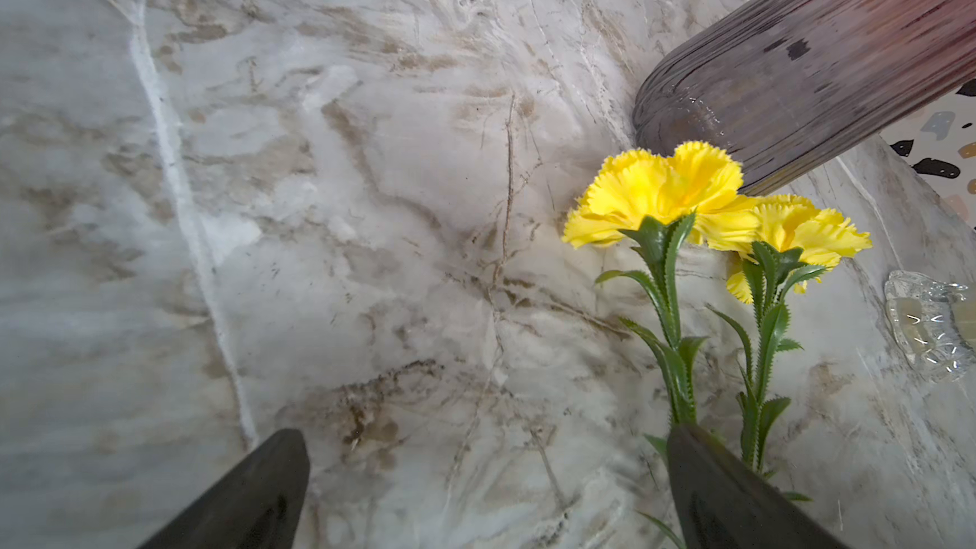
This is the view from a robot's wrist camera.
Question: I need to line up with the flower stems seen at (x=673, y=345). How far sideways? Use mm.
Answer: Right 91mm

Question: Along the gripper's pointing direction, how far is the fingertip plane from the flower stems seen at (x=673, y=345)? Use mm.
Answer: Approximately 77mm

